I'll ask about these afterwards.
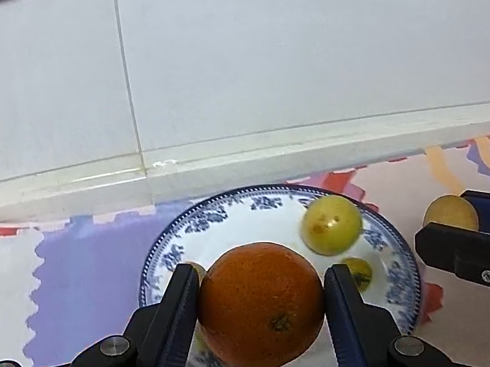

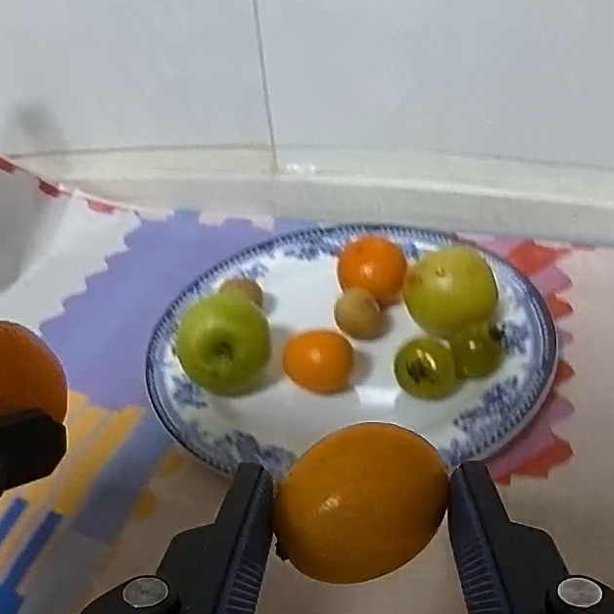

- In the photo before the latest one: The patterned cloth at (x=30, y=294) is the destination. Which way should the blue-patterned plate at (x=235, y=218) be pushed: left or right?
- Left.
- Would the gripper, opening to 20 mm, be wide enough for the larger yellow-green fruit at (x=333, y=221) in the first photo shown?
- Nope.
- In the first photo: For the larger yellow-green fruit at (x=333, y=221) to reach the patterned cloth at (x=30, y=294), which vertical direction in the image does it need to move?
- Down.
